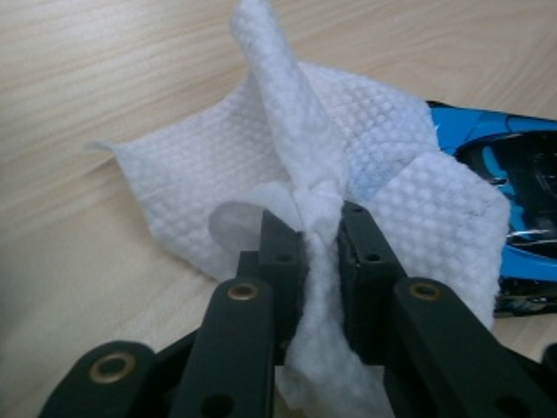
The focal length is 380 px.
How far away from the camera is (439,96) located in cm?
16.6

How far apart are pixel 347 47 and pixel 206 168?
102 millimetres

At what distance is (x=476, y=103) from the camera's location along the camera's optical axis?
16.8 cm

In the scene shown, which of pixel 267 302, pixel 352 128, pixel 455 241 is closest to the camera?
pixel 267 302

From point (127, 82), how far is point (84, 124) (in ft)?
0.08

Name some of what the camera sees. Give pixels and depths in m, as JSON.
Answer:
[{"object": "white textured wet wipe", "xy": [317, 166], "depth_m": 0.097}]

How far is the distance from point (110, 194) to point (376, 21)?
0.15 meters

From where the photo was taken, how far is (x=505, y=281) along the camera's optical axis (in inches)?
4.08

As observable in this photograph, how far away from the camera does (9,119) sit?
0.12 metres

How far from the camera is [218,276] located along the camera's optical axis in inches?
3.65

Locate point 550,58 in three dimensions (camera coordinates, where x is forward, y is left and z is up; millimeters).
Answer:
(198, -143, 79)

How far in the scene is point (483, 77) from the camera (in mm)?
179

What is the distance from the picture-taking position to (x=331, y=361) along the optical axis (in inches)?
3.06

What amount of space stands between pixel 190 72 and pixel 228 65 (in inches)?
0.63

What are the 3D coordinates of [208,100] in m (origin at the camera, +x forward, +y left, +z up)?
(0.141, 0.026, 0.041)

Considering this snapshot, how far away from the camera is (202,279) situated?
0.10 meters

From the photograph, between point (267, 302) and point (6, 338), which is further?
point (6, 338)

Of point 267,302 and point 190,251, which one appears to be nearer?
point 267,302
